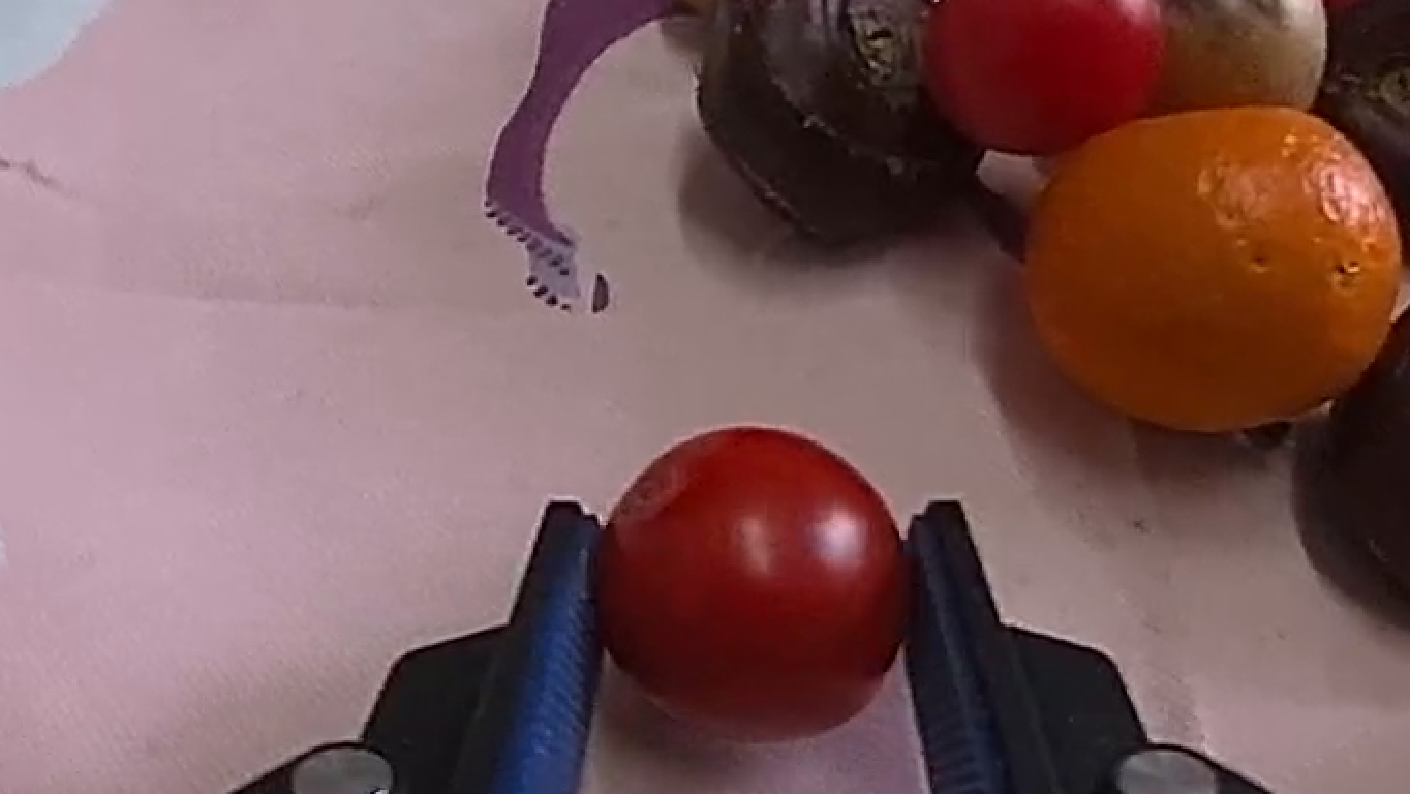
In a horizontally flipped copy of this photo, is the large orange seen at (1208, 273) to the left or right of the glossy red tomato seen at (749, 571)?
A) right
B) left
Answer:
B)
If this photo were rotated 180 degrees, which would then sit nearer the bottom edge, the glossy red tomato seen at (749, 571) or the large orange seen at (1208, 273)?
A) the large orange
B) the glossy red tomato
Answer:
A)
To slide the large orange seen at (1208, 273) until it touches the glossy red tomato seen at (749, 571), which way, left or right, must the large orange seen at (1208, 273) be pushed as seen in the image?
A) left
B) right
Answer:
A)
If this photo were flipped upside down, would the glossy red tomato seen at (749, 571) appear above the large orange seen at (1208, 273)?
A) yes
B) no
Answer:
A)
